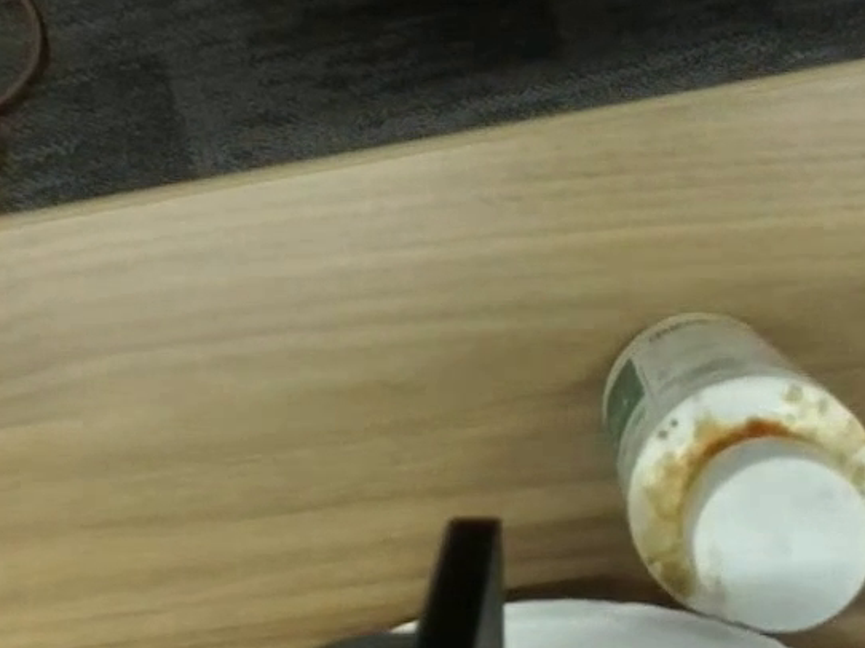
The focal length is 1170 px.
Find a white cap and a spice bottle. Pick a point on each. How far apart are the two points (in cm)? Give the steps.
White cap: at (781, 530), depth ≈ 16.7 cm
Spice bottle: at (746, 454), depth ≈ 17.1 cm
Gap in the image plane ≈ 1.2 cm
Depth gap = 17.1 - 16.7 = 0.4 cm
Distance = sqrt(gap in the image plane^2 + depth gap^2) = sqrt(1.2^2 + 0.4^2) = 1.3 cm
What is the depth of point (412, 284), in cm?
25.3
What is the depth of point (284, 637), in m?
0.268
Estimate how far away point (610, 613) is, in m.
0.247
